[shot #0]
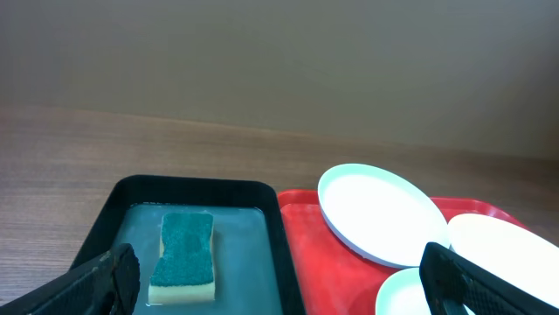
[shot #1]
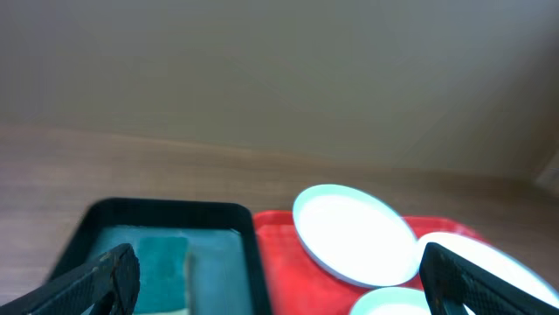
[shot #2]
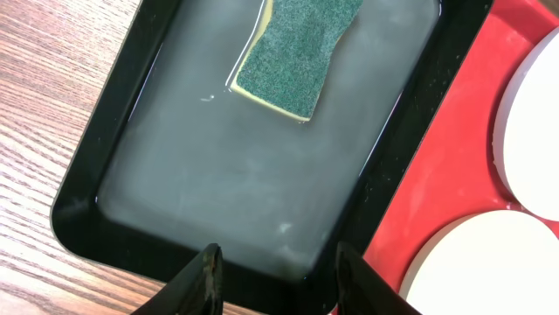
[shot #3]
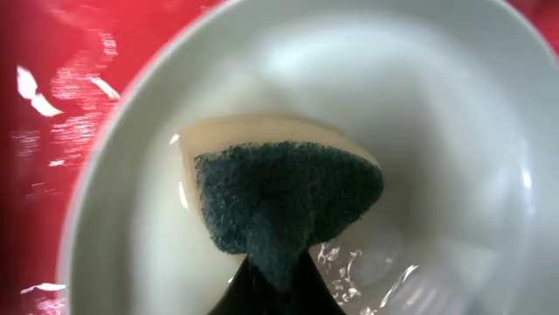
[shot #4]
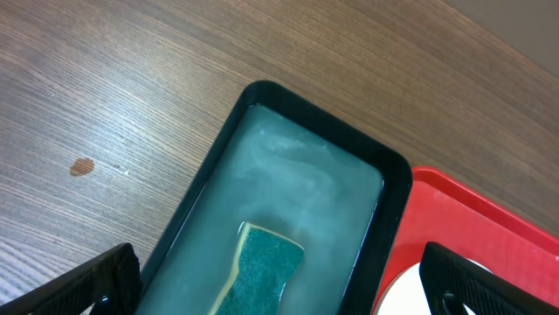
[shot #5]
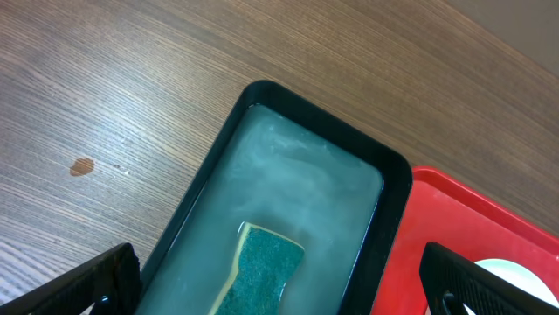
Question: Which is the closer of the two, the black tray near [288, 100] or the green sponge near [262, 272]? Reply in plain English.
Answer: The closer one is the green sponge.

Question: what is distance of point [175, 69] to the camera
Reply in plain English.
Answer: Its depth is about 28.9 centimetres.

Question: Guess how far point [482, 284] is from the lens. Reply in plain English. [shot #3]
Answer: That's 11.7 centimetres.

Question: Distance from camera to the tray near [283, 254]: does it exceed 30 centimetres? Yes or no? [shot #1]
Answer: Yes.

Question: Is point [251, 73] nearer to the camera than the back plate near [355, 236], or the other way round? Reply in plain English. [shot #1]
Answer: The back plate near [355, 236] is closest.

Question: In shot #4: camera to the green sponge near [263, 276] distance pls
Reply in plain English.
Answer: That's 23.9 centimetres.

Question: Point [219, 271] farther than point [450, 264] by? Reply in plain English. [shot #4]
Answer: Around 17.6 centimetres, I think.

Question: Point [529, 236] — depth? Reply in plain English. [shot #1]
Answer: Close to 55.8 centimetres.

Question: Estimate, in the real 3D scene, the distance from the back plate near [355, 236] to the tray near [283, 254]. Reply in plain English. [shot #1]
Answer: About 12.4 centimetres.

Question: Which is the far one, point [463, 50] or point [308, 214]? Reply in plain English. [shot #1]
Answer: Probably point [463, 50].

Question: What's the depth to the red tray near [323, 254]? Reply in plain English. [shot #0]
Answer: The depth is 33.7 centimetres.

